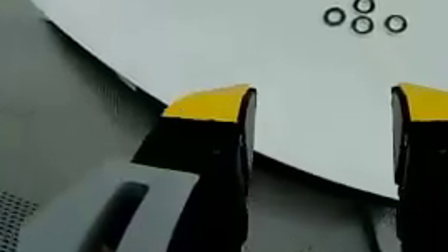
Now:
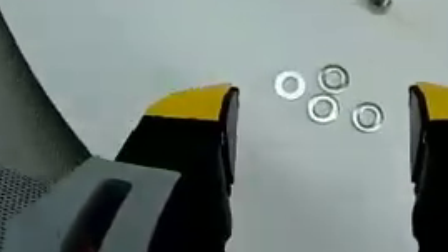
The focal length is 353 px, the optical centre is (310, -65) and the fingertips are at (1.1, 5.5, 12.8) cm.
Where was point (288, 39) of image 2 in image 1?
out of view
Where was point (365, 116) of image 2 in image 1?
[394, 25]
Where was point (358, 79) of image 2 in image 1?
[382, 2]
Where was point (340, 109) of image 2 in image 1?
[374, 24]
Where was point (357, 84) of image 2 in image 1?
[381, 6]
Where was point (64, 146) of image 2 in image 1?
[147, 115]
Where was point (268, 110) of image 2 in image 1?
[320, 37]
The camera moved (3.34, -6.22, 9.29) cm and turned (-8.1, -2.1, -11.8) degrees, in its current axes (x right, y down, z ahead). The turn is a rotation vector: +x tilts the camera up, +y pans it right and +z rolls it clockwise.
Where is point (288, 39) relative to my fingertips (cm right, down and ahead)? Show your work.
Match in image 1: out of view, so can't triangulate
Depth ~ 22.7 cm
Right of the camera ~ -1.4 cm
Down from the camera ~ 6.9 cm
From the fingertips = (right, down, depth) - fingertips = (-1.4, 6.9, 22.7) - (1.1, 5.5, 12.8) = (-2.5, 1.4, 9.9) cm
Between the fingers? no
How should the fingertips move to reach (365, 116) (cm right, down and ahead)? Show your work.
Match in image 1: (394, 25)
Lens distortion: too large to triangulate
Depth ~ 19.4 cm
Right of the camera ~ 3.4 cm
Down from the camera ~ 11.1 cm
From the fingertips = (right, down, depth) - fingertips = (3.4, 11.1, 19.4) - (1.1, 5.5, 12.8) = (2.3, 5.6, 6.6) cm
Between the fingers? no
